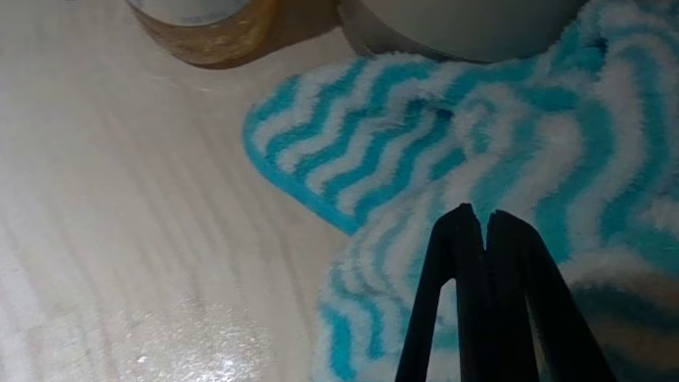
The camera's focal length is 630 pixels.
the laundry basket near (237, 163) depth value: No laundry basket visible.
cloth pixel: (593, 198)
